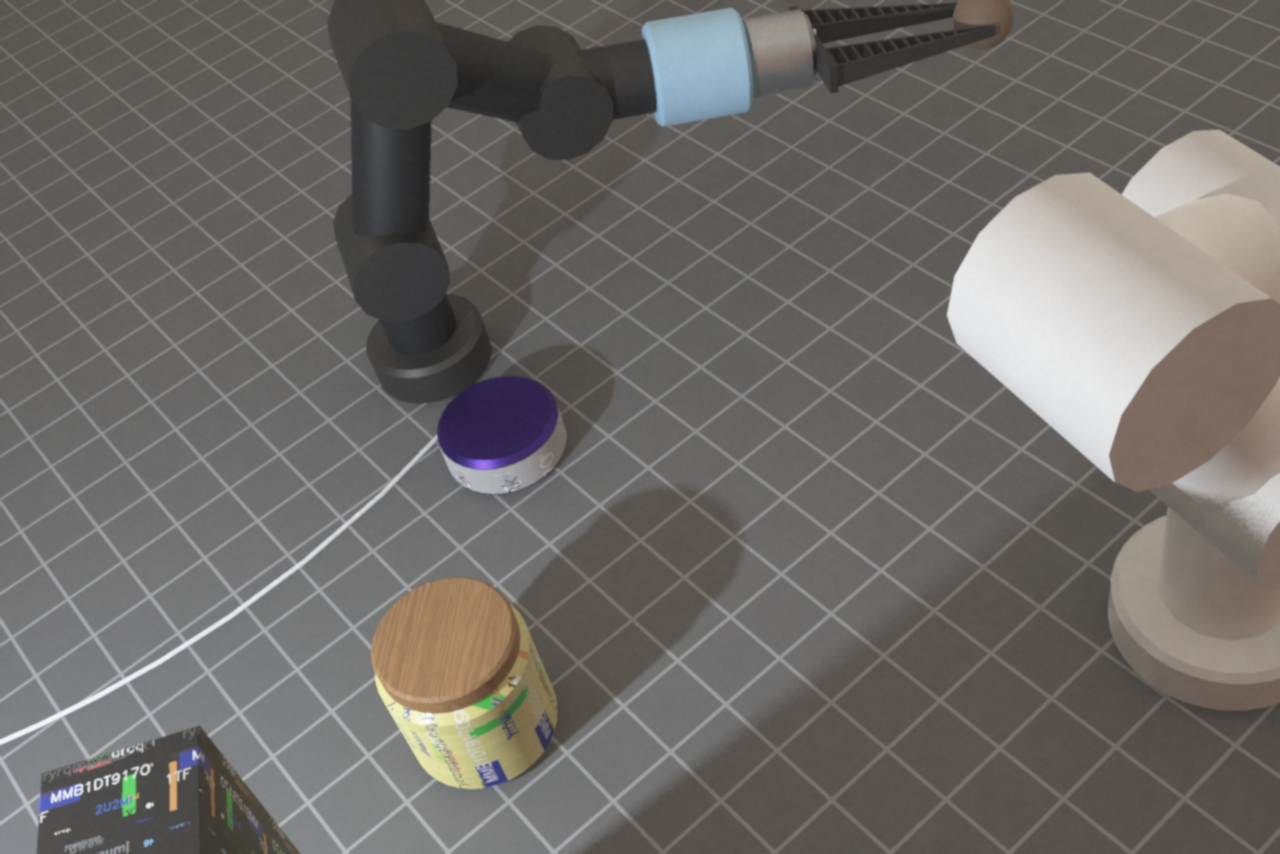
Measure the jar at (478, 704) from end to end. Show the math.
Physical span ≈ 12.0 cm
Opposite edges: (413, 590), (518, 773)
Span in the image = √((518 − 413)² + (773 − 590)²) = 211 px
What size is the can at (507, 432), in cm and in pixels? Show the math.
Physical span ≈ 8.3 cm
Opposite edges: (443, 454), (560, 415)
Span in the image = √((560 − 443)² + (454 − 415)²) = 123 px
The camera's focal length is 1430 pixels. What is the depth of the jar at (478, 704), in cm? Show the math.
Distance from the camera = focal length × physical span ÷ span in the image = 1430 × 12.0 ÷ 211 = 81.3 cm
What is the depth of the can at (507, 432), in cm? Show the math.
Distance from the camera = focal length × physical span ÷ span in the image = 1430 × 8.3 ÷ 123 = 96.5 cm
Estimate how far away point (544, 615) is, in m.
0.896
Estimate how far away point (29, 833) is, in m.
0.857
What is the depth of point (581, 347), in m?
1.052
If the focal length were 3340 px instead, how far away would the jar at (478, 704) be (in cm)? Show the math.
Distance from the camera = focal length × physical span ÷ span in the image = 3340 × 12.0 ÷ 211 = 190.0 cm
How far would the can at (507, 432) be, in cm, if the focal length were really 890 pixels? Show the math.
Distance from the camera = focal length × physical span ÷ span in the image = 890 × 8.3 ÷ 123 = 60.1 cm
